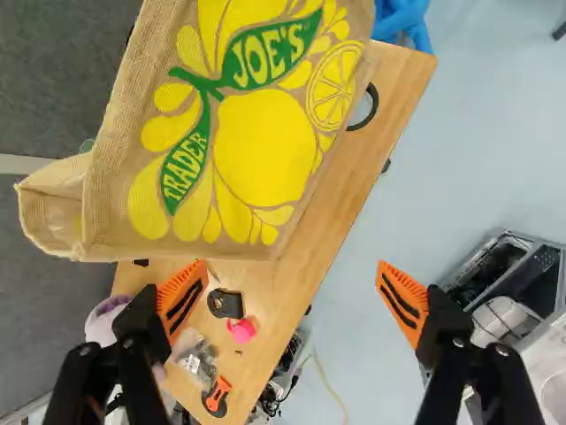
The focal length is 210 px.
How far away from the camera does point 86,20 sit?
41.3 centimetres

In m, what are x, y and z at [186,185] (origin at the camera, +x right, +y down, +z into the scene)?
(-0.136, -0.044, 0.270)

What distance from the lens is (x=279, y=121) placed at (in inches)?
12.36

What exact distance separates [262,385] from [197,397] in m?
0.25

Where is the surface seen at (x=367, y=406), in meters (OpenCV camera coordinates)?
(0.416, 1.039, 1.161)

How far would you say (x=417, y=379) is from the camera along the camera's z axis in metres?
1.05

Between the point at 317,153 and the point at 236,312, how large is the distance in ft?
1.40

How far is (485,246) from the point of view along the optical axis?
87.4 centimetres

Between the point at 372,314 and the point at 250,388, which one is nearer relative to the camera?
the point at 250,388

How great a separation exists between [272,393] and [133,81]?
1102mm

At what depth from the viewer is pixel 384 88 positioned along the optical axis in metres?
0.38

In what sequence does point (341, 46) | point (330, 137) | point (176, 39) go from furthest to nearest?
point (330, 137) → point (341, 46) → point (176, 39)

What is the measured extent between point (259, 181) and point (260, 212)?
2.32 inches

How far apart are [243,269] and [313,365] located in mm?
1089

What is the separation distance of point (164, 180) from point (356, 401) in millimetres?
1512

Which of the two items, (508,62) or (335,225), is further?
(508,62)

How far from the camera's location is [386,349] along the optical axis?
3.571 ft

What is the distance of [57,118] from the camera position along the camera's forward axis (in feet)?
1.47

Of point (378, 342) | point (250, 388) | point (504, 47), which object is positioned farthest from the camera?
point (378, 342)

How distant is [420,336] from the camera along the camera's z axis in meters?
0.12

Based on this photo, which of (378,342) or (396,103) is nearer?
(396,103)

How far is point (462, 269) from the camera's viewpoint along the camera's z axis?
917 mm

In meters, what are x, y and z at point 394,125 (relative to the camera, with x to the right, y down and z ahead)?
(0.181, -0.167, 0.374)
